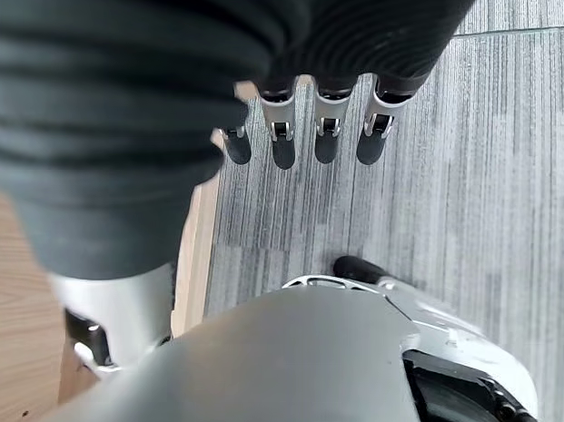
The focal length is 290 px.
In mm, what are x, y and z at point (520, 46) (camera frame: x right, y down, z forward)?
(476, -327, 598)

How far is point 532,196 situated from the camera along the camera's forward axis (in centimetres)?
54.5

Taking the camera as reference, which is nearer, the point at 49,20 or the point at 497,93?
the point at 49,20

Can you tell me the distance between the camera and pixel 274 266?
2.121 ft

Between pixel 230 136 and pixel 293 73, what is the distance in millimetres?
62

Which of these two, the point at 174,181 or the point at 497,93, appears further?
the point at 497,93

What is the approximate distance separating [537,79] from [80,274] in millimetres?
794

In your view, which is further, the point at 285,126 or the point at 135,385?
the point at 285,126

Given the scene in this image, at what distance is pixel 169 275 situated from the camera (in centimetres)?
7.8

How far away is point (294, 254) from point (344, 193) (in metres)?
0.174

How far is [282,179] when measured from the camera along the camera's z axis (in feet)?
2.237

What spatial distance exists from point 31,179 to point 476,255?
0.656m

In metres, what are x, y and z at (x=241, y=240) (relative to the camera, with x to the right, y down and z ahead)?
(-0.098, 0.069, 0.681)

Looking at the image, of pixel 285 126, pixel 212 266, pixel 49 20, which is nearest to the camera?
pixel 49 20

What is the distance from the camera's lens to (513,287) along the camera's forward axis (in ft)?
1.728

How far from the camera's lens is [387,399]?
72 millimetres

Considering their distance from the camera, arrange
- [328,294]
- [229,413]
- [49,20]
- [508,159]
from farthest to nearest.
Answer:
[508,159]
[328,294]
[229,413]
[49,20]

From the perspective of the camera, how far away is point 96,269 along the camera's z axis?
0.059m

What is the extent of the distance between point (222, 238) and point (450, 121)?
55.6 centimetres

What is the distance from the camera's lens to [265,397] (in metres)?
0.065

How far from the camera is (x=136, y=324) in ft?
0.237

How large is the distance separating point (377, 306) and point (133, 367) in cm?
10.1

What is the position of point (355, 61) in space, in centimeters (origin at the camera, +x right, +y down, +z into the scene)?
(1.9, -3.9, 7.8)
